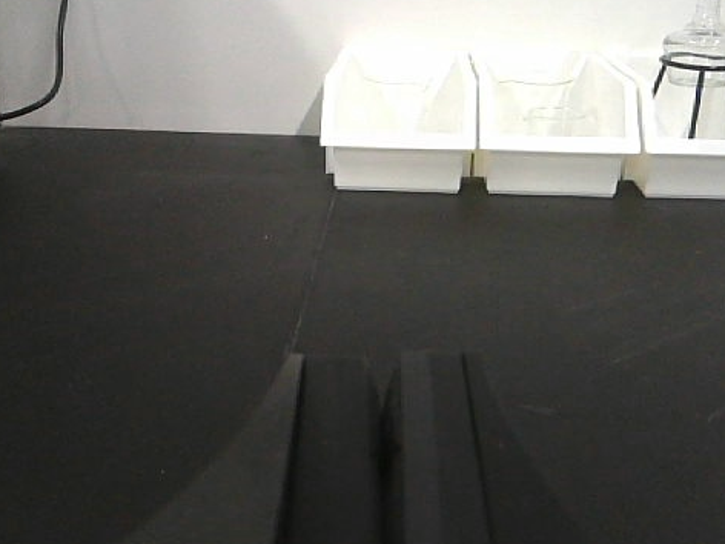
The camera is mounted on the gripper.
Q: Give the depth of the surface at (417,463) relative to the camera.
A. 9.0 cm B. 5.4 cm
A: A
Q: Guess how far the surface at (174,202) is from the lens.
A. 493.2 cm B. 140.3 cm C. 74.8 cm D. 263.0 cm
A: C
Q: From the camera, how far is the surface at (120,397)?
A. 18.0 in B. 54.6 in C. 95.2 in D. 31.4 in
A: A
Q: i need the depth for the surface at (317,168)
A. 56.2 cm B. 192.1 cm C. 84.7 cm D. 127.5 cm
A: C
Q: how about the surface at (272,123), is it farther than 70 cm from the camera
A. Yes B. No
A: A
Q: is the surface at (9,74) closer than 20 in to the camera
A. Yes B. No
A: B
